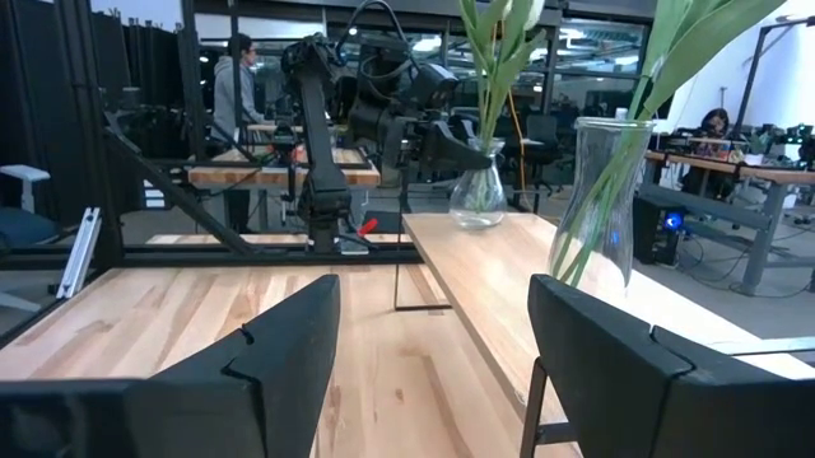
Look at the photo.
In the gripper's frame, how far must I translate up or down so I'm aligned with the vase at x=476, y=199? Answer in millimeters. 88 mm down
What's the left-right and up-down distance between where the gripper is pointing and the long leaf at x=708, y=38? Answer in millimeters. 153 mm to the right and 72 mm up
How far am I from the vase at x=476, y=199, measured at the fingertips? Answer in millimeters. ~389 mm
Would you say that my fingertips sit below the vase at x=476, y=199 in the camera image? yes
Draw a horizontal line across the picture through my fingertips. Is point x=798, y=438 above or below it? below
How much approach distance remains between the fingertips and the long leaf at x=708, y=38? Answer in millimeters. ~147 mm
